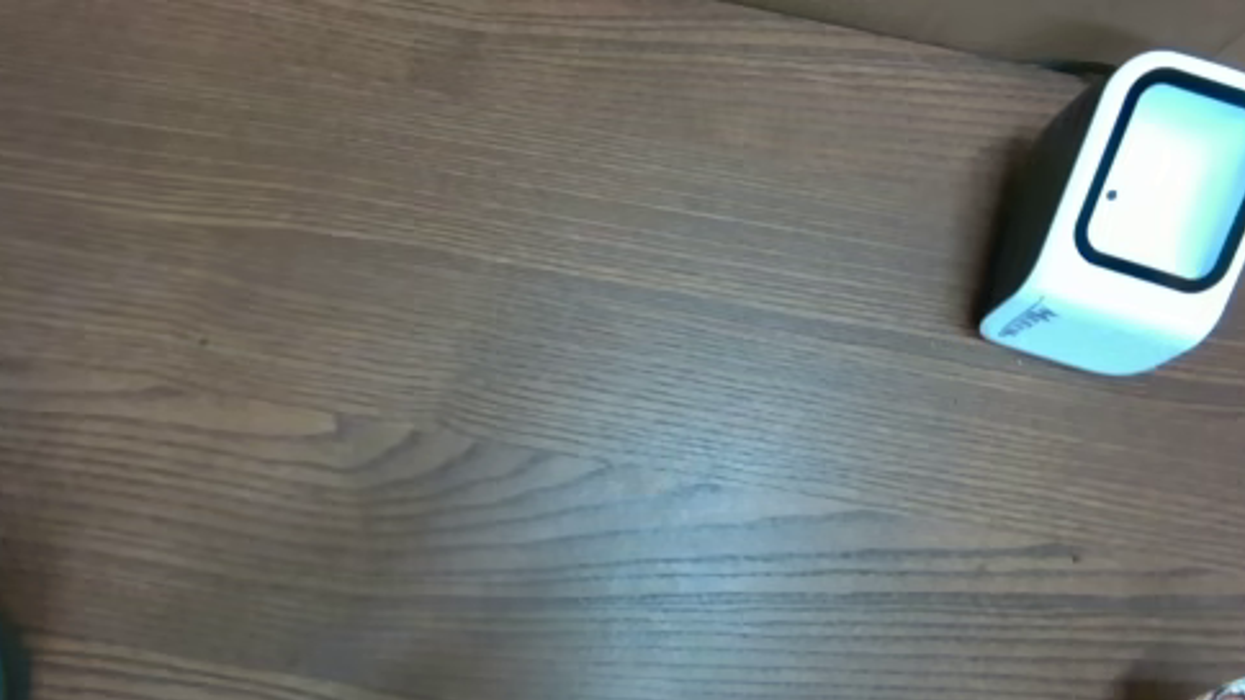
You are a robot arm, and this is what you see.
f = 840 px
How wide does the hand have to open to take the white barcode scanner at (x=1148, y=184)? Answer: Approx. 104 mm
